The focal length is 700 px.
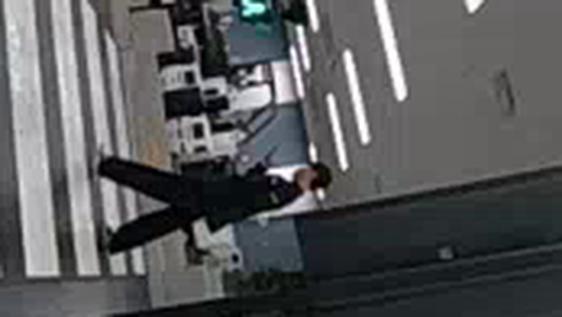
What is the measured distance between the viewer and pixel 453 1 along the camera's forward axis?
4.712 metres

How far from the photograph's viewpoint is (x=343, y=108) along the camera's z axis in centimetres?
688.2

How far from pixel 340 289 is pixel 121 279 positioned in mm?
3878

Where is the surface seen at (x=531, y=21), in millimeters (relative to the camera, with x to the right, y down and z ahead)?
(1280, -723, 3808)

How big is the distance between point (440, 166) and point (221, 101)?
267.7cm

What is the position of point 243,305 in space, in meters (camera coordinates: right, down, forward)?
(-0.084, 0.307, 1.520)

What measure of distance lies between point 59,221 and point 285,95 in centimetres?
365.6

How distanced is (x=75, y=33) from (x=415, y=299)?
12.693ft

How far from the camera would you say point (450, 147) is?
16.825 feet

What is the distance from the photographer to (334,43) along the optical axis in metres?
6.846

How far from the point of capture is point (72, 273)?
3937 mm

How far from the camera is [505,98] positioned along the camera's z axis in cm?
425.6

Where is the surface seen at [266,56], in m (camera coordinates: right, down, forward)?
(-0.161, -1.021, 6.996)

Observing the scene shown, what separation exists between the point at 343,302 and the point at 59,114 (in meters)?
3.033

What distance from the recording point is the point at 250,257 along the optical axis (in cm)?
778.7

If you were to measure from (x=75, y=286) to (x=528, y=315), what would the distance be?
9.472 feet

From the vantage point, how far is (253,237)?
25.640 feet

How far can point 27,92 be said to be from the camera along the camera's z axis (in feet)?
11.682
